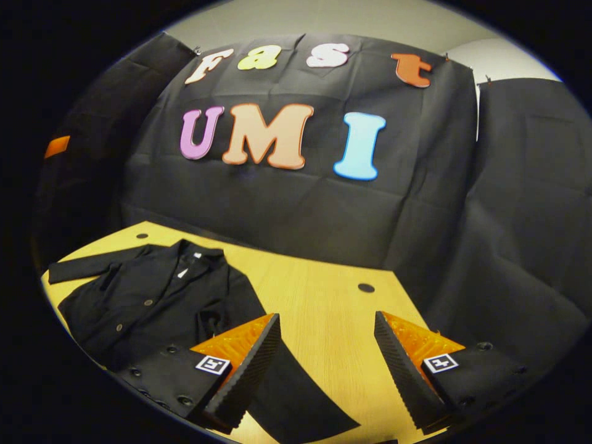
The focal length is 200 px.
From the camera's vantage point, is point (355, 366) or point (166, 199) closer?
point (355, 366)

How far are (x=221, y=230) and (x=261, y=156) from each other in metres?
0.440

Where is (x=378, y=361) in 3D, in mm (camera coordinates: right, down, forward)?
(135, 271, 251)

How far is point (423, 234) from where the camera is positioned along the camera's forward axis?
0.772 meters

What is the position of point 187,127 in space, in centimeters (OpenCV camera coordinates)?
(-62.4, -60.7, 91.0)

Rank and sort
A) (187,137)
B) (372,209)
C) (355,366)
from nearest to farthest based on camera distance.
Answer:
(355,366) < (372,209) < (187,137)

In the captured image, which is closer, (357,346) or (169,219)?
(357,346)

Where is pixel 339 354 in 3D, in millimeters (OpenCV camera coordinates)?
(66, 253, 269)

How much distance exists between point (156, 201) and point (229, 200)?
56.0 cm

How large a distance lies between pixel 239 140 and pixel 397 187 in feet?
2.420

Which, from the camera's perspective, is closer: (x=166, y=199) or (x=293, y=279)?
(x=293, y=279)

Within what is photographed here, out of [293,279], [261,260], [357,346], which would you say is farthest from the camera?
[261,260]

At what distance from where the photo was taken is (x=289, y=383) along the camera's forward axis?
0.202m

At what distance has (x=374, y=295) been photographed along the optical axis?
0.477 metres

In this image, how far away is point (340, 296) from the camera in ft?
1.533

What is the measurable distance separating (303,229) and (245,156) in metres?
0.462

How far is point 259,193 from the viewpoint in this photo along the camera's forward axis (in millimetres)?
895

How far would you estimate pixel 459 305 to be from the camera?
59.2 cm

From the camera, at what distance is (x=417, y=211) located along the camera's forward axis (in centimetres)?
76.1

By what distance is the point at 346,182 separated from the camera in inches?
31.52

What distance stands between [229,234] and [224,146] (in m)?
0.487

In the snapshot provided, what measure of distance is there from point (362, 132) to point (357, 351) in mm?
848

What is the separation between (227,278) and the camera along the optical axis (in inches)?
18.66
